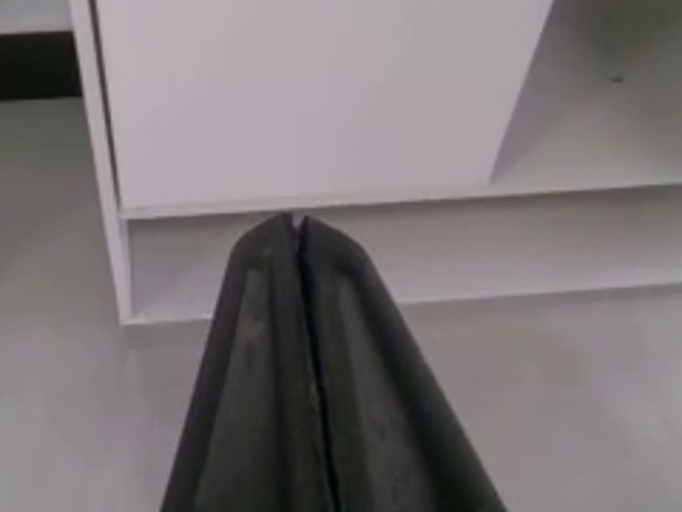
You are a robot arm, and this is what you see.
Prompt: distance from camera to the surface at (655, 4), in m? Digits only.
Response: 0.668

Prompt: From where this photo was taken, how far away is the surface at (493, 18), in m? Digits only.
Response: 0.461

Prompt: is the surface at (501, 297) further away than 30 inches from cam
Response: No

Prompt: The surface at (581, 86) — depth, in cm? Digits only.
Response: 61.7

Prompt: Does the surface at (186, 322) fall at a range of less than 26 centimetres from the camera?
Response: No

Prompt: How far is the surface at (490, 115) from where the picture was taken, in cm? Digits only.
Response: 51.5

